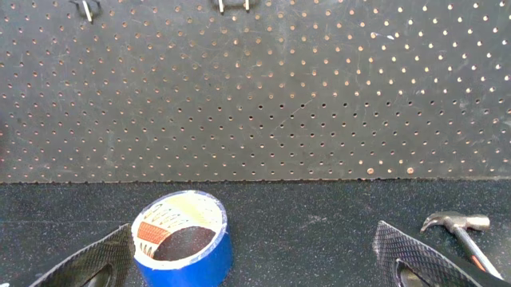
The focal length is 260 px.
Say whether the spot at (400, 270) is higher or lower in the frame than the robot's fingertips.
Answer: lower
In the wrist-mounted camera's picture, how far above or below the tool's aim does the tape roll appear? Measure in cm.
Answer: down 14.9 cm
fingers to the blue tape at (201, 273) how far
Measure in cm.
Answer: 14.5 cm
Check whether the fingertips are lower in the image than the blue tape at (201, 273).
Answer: no
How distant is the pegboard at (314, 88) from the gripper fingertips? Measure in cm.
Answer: 24.5 cm
